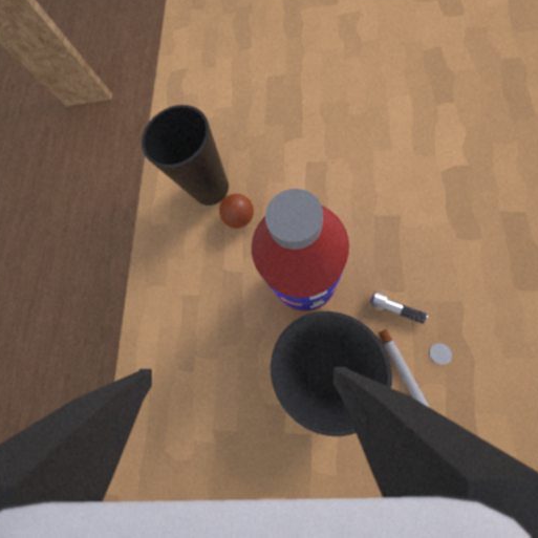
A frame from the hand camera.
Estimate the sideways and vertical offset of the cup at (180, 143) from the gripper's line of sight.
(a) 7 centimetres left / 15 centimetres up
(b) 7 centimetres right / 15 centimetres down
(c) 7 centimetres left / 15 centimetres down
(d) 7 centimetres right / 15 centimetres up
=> a
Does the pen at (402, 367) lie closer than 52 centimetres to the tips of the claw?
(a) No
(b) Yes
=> b
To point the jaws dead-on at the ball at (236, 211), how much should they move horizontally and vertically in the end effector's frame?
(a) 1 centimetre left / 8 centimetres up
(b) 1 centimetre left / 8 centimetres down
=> a
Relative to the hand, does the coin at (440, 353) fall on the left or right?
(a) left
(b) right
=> b
